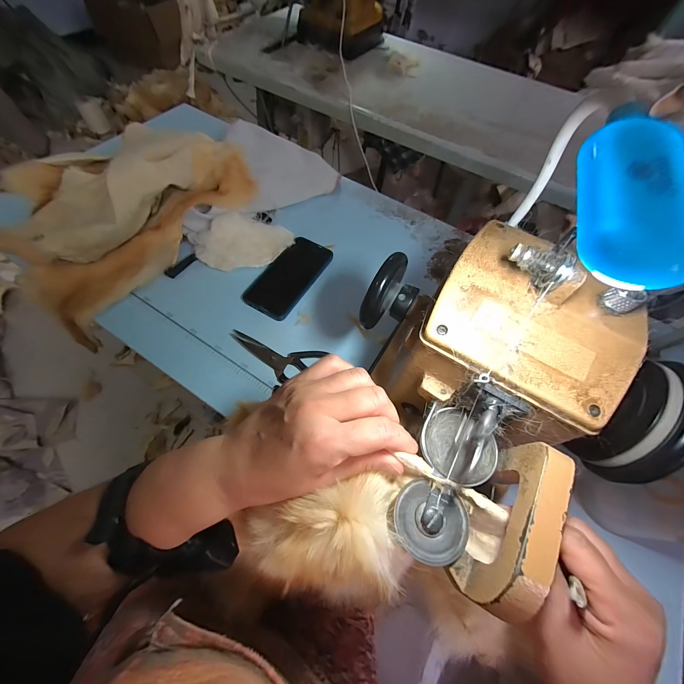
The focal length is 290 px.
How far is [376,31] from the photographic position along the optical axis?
914mm

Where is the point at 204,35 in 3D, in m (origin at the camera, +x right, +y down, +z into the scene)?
(-0.384, -0.856, 0.810)

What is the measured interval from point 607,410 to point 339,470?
0.591 feet

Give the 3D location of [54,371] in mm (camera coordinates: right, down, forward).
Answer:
(-1235, 126, 1246)

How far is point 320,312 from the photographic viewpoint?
47.0 centimetres

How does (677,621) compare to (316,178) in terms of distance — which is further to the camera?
(316,178)

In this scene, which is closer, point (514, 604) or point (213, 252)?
point (514, 604)

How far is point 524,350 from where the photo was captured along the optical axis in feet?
0.659

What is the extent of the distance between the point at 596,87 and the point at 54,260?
1.679 m

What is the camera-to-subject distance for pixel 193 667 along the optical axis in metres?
0.210

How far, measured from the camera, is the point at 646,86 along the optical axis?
36.35 inches

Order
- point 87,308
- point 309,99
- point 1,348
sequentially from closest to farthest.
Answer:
point 87,308, point 309,99, point 1,348

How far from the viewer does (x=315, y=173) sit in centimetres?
59.9

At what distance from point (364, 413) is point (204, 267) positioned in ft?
1.363

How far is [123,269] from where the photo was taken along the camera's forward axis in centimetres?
45.9

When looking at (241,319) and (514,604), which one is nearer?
(514,604)

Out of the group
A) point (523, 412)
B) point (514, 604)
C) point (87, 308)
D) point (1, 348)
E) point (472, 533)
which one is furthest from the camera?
point (1, 348)

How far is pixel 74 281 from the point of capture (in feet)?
1.457

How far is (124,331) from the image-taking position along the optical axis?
431mm

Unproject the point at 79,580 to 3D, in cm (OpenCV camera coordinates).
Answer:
(-18.8, 17.0, 20.7)

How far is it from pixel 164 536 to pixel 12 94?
2.683 m

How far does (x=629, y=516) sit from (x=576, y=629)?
0.265 m

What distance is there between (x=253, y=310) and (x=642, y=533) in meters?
0.574
